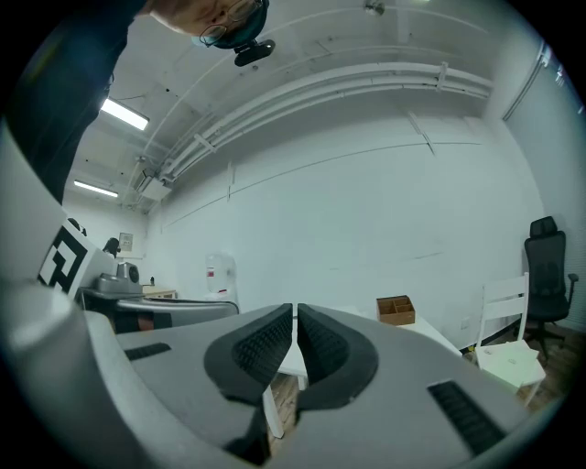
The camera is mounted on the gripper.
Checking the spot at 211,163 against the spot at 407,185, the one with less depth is the spot at 407,185.
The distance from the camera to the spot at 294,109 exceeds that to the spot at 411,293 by 13.1 inches.
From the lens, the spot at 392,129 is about 42.4 inches away.
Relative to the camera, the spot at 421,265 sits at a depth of 34.1 inches.
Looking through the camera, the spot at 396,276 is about 36.8 inches away.
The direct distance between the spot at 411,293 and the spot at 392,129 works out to 63.3 inches.
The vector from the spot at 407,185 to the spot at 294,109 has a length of 54.0 inches.
